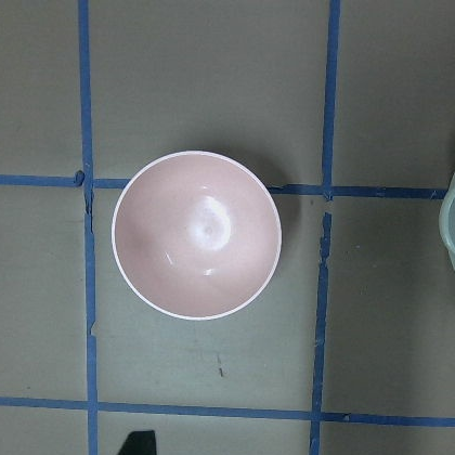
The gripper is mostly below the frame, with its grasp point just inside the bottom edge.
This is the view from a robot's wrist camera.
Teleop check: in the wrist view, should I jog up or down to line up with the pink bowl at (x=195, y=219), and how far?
Up 63mm.
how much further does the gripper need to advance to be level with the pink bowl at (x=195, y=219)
345mm.
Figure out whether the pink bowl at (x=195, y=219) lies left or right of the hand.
Left.
